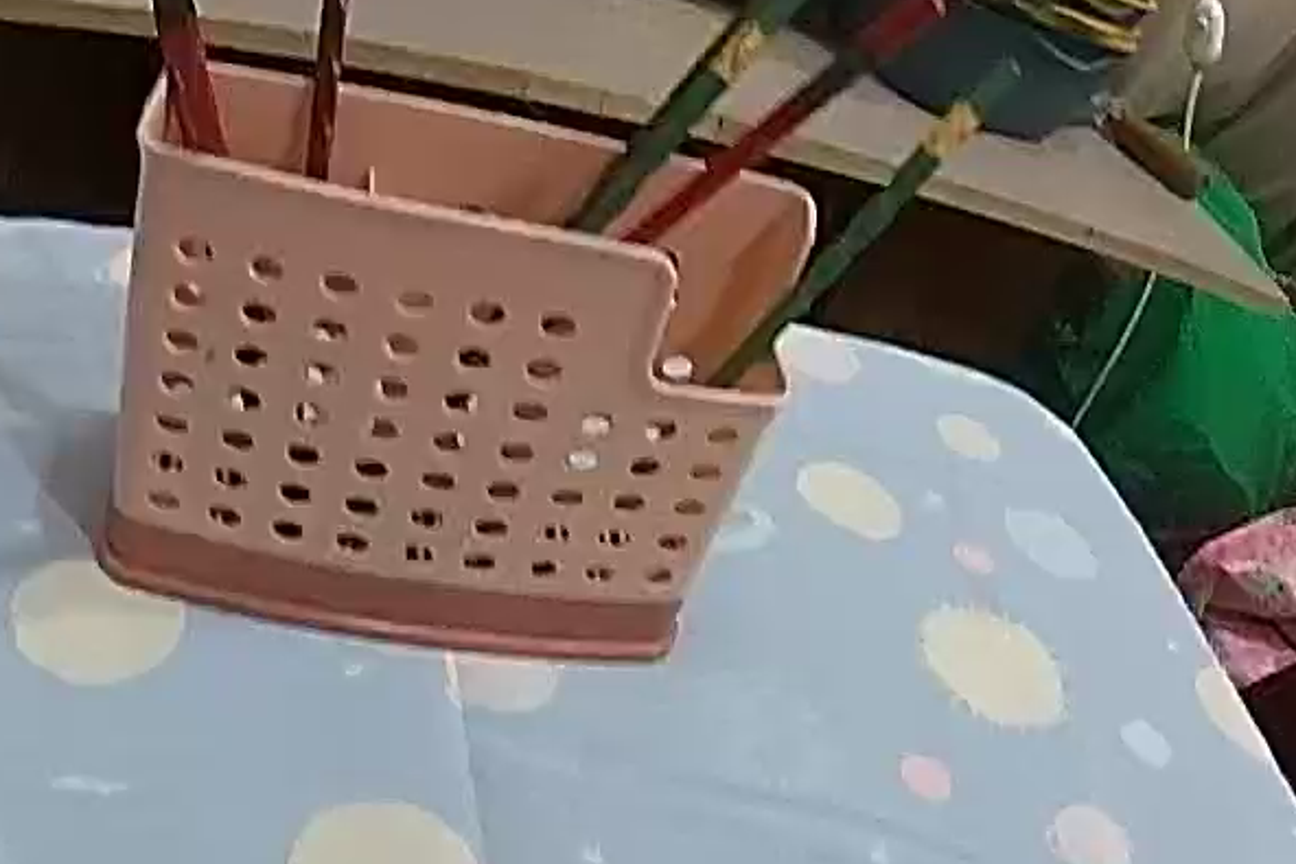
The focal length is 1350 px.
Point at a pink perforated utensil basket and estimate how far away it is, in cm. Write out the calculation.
Pixel: (392, 403)
Edge pixels: (129, 318), (762, 431)
Apparent size = sqrt((762 - 129)^2 + (431 - 318)^2) = 643 px
Physical size: about 17.7 cm
Distance = focal length * physical size / apparent size = 1350 * 17.7 / 643 = 37.2 cm
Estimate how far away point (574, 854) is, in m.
0.372
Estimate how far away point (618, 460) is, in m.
0.374
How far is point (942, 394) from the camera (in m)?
0.621
